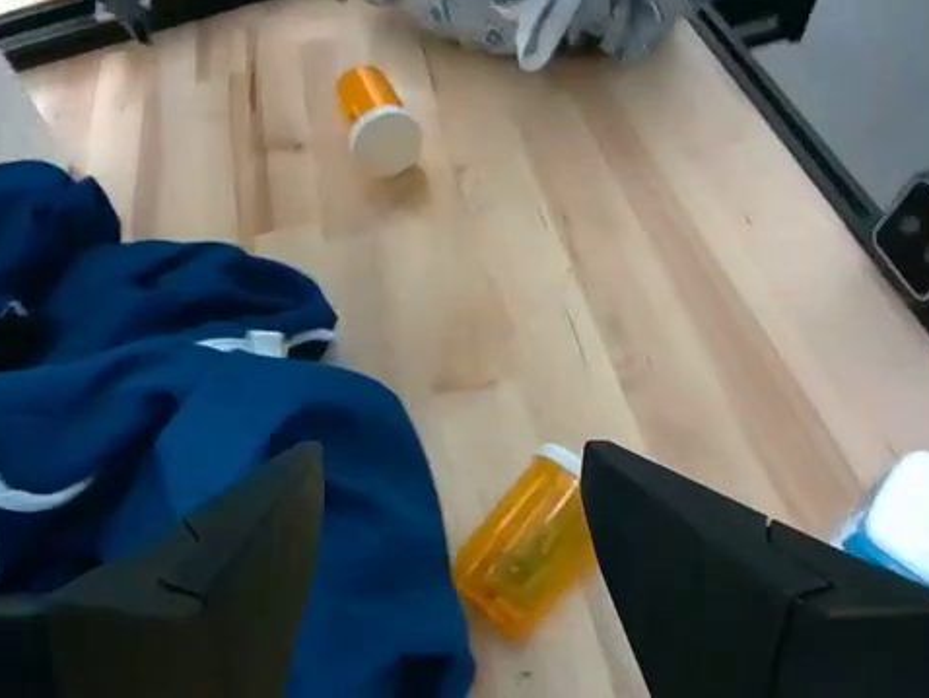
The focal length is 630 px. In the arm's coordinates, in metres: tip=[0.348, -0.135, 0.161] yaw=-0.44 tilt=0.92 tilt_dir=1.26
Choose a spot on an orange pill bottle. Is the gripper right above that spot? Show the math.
Orange pill bottle: pixel (521, 549)
Spot straight below the gripper: (499, 625)
Offset right in the image ≈ 0.012 m
Offset up in the image ≈ 0.023 m
Image right, in the arm's axes = (cos(yaw), sin(yaw)) = (cos(-0.44), sin(-0.44)) = (0.905, -0.426)
Image up, in the arm's axes = (-sin(yaw), cos(yaw)) = (0.426, 0.905)
Move = offset right × image right + offset up × image up = 0.012 × (0.905, -0.426) + 0.023 × (0.426, 0.905) = (0.021, 0.016) m
Target = tip + move = (0.348, -0.135) + (0.021, 0.016) = (0.369, -0.119) m
Length of the move = √(0.021² + 0.016²) = 0.026 m
Lined up (within 0.02 m)? 0.026 ≥ 0.02, so no
